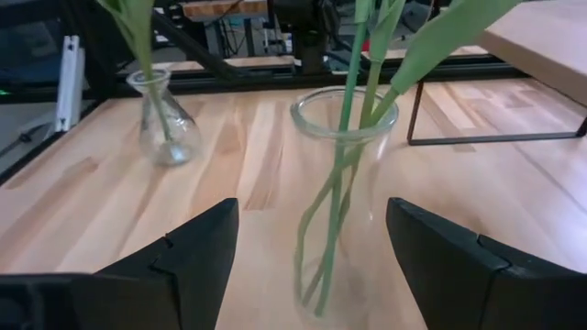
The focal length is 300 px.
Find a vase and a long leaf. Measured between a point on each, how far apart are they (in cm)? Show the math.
Vase: pixel (170, 132), depth ≈ 32.6 cm
Long leaf: pixel (453, 28), depth ≈ 11.9 cm
Difference in the image plane ≈ 20.0 cm
Depth difference = 32.6 − 11.9 = 20.7 cm
Straight-line distance = √(difference in the image plane² + depth difference²) = √(20.0² + 20.7²) = 28.8 cm
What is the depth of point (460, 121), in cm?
38.5
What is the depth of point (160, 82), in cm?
29.4
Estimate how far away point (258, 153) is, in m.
0.35
